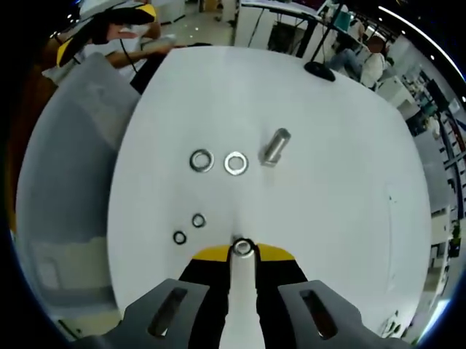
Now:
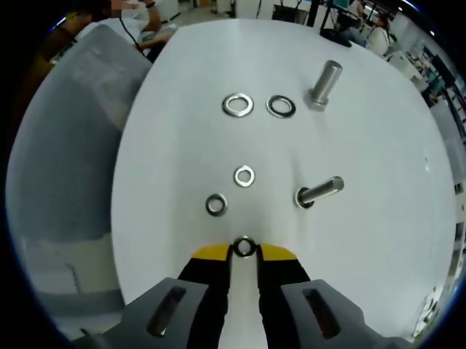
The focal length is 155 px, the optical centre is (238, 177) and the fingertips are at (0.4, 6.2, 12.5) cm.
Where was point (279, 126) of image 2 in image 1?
[231, 183]
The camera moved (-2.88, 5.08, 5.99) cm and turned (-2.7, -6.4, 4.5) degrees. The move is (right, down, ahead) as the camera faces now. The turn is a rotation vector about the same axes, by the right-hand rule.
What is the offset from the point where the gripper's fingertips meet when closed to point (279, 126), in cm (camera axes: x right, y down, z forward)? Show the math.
In image 1: (231, 183)
Lens distortion: small
Corrected for the turn = (231, 183) rotated by (2.7, 6.4, -4.5) degrees = (249, 176)
Parallax in y = 176 - 126 = 50 px
Pixels from centre = 176 - 177 = -1 px
Depth = (focal length · move down - pixels from centre · move ahead) / parallax = (155 · 5.08 - (-1) · 5.99) / 50 = (787.4 - (-5.99)) / 50 = 793.39 / 50 = 15.9 cm
Right of the camera ≈ 4.5 cm
Down from the camera ≈ -5.6 cm
From the fingertips = (right, down, depth) - fingertips = (4.5, -5.6, 15.9) - (0.4, 6.2, 12.5) = (4.1, -11.8, 3.4) cm
Between the fingers? no
